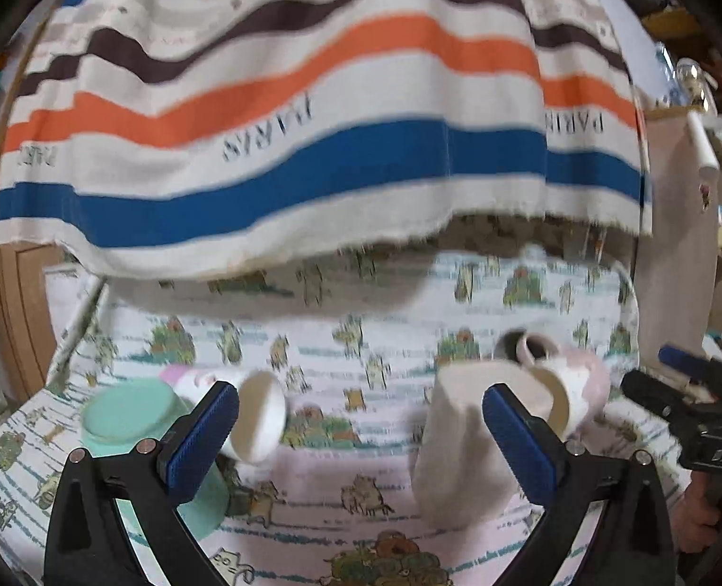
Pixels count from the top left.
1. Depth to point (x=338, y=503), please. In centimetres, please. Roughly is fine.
17 cm.
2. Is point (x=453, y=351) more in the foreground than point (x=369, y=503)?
Nope.
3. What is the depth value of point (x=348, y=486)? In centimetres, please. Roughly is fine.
18 cm.
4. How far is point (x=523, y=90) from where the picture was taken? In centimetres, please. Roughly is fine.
25 cm.
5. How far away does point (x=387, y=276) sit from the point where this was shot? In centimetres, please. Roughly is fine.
36 cm.
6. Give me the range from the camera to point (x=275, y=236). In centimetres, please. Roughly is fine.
25 cm.
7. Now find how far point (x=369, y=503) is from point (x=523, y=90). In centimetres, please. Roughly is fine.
46 cm.
